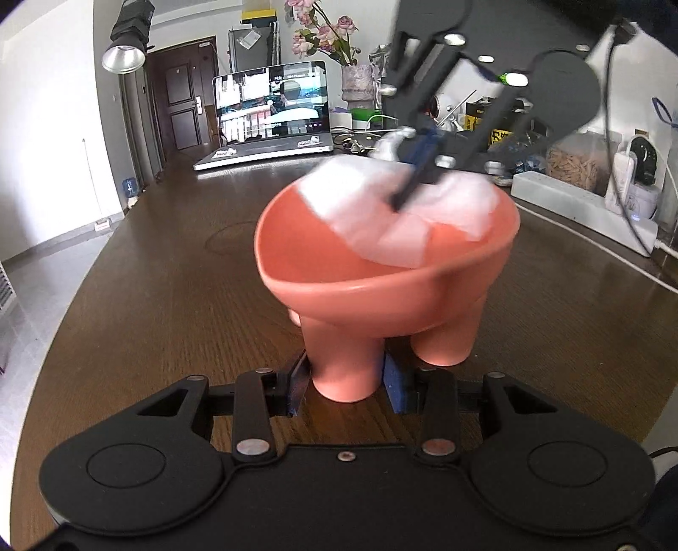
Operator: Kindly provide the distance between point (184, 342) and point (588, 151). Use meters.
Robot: 0.565 m
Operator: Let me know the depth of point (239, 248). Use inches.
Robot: 11.8 in
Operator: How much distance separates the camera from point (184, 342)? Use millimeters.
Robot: 194 mm
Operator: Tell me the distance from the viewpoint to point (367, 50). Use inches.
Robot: 39.2 in
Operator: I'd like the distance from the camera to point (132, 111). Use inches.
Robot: 115.6 in
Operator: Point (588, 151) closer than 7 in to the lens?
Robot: no
